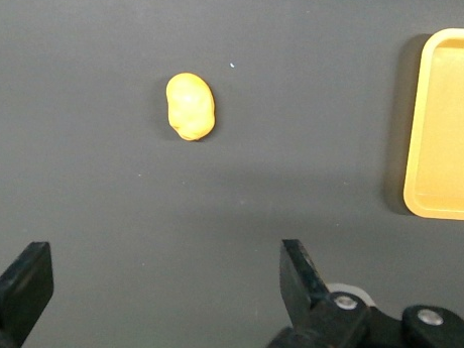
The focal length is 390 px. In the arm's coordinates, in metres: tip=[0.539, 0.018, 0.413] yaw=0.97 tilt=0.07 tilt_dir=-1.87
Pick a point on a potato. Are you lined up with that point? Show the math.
Potato: at (190, 106)
Where the gripper would land: (202, 133)
Offset right in the picture ≈ -0.016 m
Offset up in the picture ≈ 0.039 m
Picture right, in the arm's axes = (cos(yaw), sin(yaw)) = (cos(0.97), sin(0.97)) = (0.565, 0.825)
Picture up, in the arm's axes = (-sin(yaw), cos(yaw)) = (-0.825, 0.565)
Move = offset right * picture right + offset up * picture up = -0.016 * (0.565, 0.825) + 0.039 * (-0.825, 0.565) = (-0.041, 0.009) m
New position = tip + move = (0.539, 0.018) + (-0.041, 0.009) = (0.498, 0.027) m
Length of the move = sqrt((-0.041)^2 + 0.009^2) = 0.042 m
Lined up (within 0.02 m)? 0.042 >= 0.02, so no
